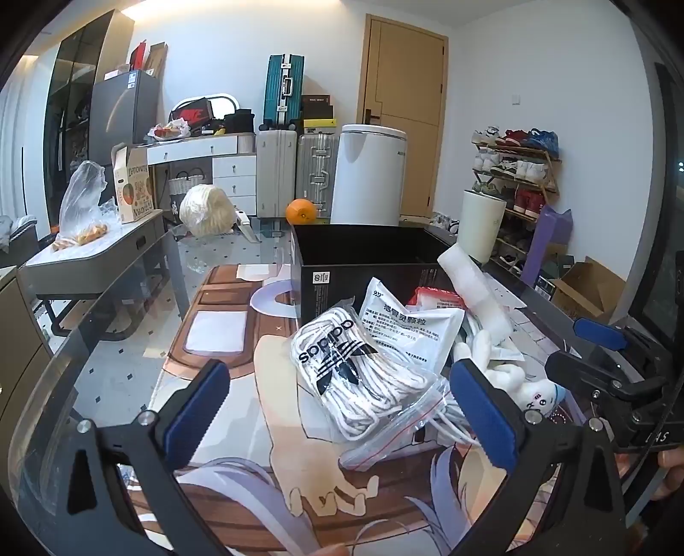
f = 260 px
Tell me which of the point at (277, 133) and the point at (421, 96) is more distant from the lens. Answer: The point at (421, 96), by depth.
i need the depth for the point at (489, 107)
Report lengths in m. Answer: It's about 1.57m away.
For this image, determine the depth of the point at (258, 364). Report lengths in m. Answer: About 0.20m from the camera.
From the camera, how far is the point at (206, 408) in m? Answer: Estimated at 0.08m.
What's the depth of the point at (228, 104) in this frame in m? Answer: Its depth is about 1.73m.
Next, the distance between the point at (421, 96) and the point at (489, 107). Report lengths in m. Answer: Somewhere around 0.76m.
From where this photo was taken, how far away is the point at (377, 118) in m? Answer: Estimated at 2.12m.
Any idea how far the point at (277, 133) is from the point at (377, 118) in m? Answer: Best guess: 1.06m.
